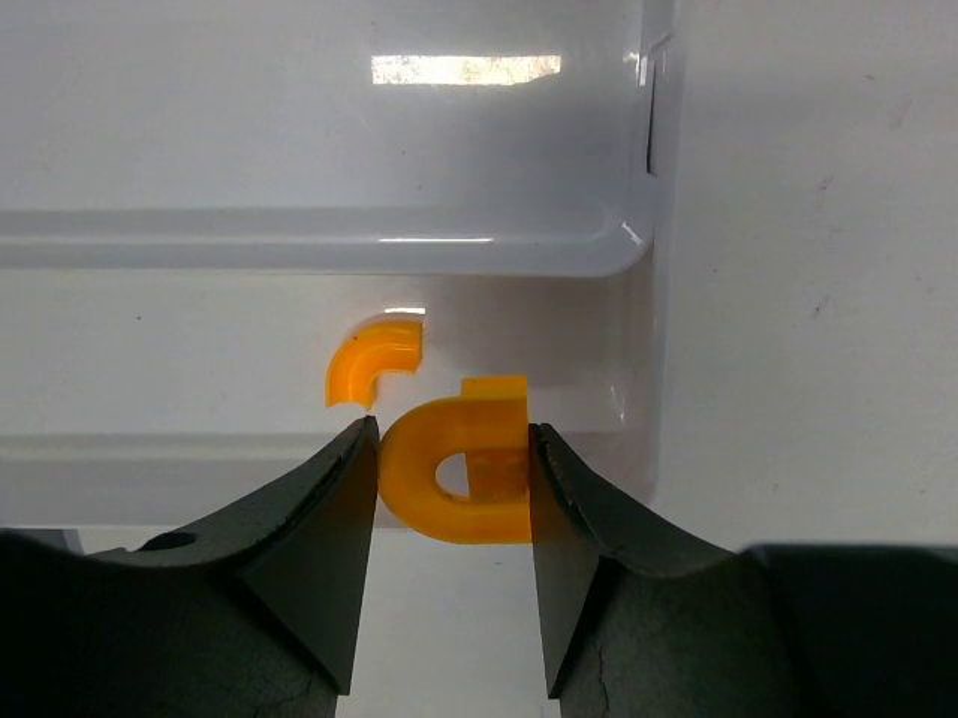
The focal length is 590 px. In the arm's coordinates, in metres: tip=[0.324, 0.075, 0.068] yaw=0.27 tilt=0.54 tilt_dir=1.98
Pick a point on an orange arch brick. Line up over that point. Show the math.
Orange arch brick: pixel (487, 427)
Where the gripper would land: (453, 432)
Offset right in the picture ≈ 0.009 m
Offset up in the picture ≈ 0.006 m
Picture right, in the arm's axes = (cos(yaw), sin(yaw)) = (cos(0.27), sin(0.27)) = (0.964, 0.267)
Picture up, in the arm's axes = (-sin(yaw), cos(yaw)) = (-0.267, 0.964)
Move = offset right × picture right + offset up × picture up = 0.009 × (0.964, 0.267) + 0.006 × (-0.267, 0.964) = (0.007, 0.008) m
Goal = tip + move = (0.324, 0.075) + (0.007, 0.008) = (0.331, 0.083) m
Length of the move = √(0.007² + 0.008²) = 0.011 m
Lined up already (within 0.02 m)? 0.011 < 0.02, so yes
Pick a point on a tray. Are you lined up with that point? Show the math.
Tray: pixel (300, 240)
Where the gripper would land: (453, 432)
Offset right in the picture ≈ -0.058 m
Offset up in the picture ≈ 0.039 m
Picture right, in the arm's axes = (cos(yaw), sin(yaw)) = (cos(0.27), sin(0.27)) = (0.964, 0.267)
Picture up, in the arm's axes = (-sin(yaw), cos(yaw)) = (-0.267, 0.964)
Move = offset right × picture right + offset up × picture up = -0.058 × (0.964, 0.267) + 0.039 × (-0.267, 0.964) = (-0.066, 0.022) m
Goal = tip + move = (0.324, 0.075) + (-0.066, 0.022) = (0.258, 0.097) m
Length of the move = √((-0.066)² + 0.022²) = 0.070 m
Lined up (within 0.02 m)? 0.070 ≥ 0.02, so no
